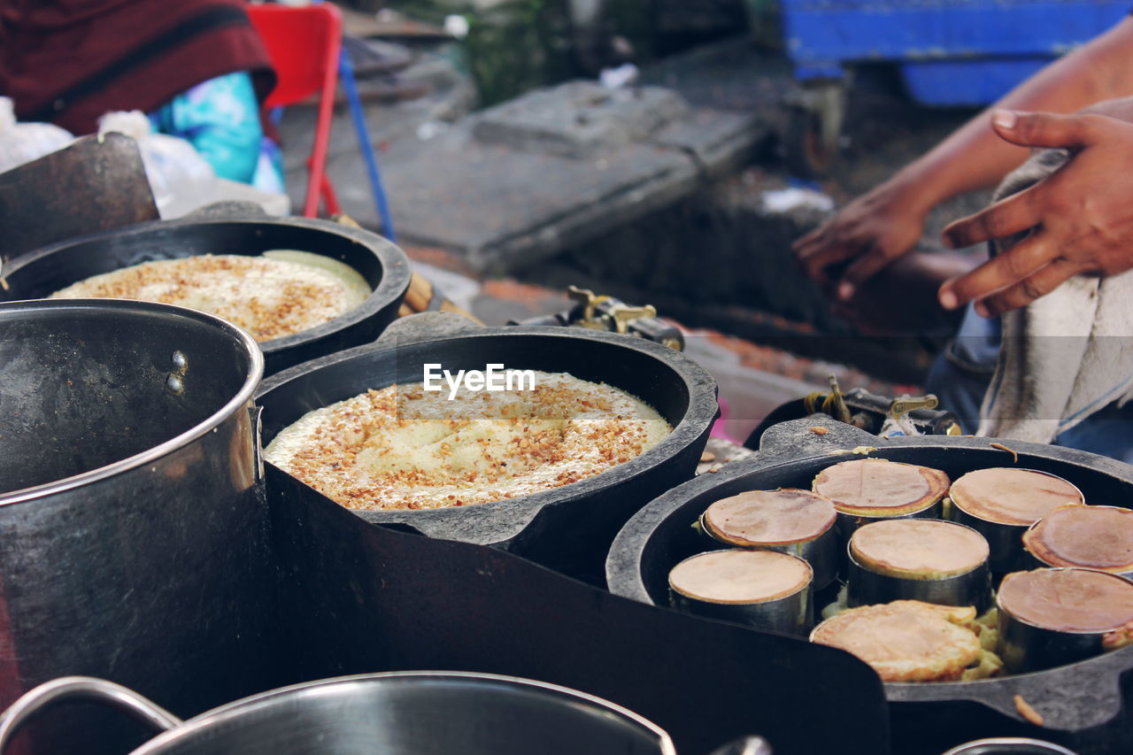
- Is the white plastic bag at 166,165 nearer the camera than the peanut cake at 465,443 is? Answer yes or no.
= No.
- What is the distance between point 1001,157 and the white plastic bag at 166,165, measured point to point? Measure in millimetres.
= 665
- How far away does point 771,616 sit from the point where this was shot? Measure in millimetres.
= 670
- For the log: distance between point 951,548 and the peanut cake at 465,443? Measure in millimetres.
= 277
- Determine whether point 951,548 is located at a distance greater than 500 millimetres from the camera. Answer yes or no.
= Yes.
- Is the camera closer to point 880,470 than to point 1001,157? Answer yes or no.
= Yes.
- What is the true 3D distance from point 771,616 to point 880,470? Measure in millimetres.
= 124
